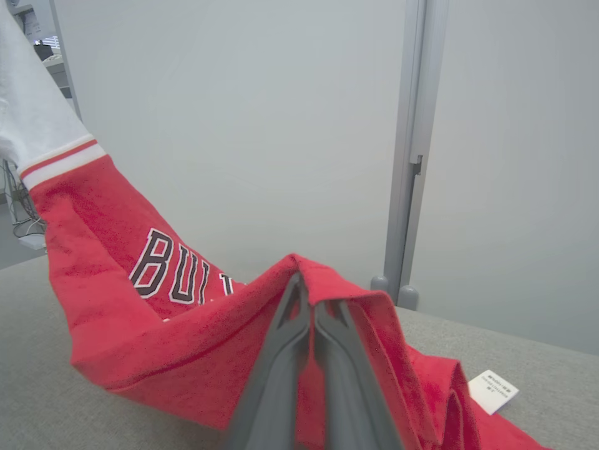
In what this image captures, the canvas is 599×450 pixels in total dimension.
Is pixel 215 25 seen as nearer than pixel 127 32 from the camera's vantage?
Yes

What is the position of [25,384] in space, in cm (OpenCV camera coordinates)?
(-21.5, 12.4, 22.8)

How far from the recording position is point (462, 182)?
52.7 centimetres

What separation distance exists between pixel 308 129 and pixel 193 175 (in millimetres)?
371

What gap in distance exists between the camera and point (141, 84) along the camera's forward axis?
2.714 feet

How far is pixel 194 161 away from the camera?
0.832 m

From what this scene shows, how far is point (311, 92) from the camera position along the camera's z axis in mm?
622

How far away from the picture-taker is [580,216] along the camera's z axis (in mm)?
451

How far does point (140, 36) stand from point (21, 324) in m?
0.733

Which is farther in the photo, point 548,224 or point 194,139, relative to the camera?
point 194,139

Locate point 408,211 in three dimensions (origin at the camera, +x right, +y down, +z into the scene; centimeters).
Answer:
(21.3, -2.6, 60.9)

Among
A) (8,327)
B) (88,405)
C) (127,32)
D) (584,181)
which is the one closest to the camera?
(88,405)

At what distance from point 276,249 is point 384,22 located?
518 mm

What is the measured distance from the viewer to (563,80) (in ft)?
1.380

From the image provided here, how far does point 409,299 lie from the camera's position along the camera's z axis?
2.068 ft

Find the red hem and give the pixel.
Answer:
(306, 275)

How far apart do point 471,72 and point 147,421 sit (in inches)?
22.93

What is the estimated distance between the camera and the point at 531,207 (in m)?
0.483
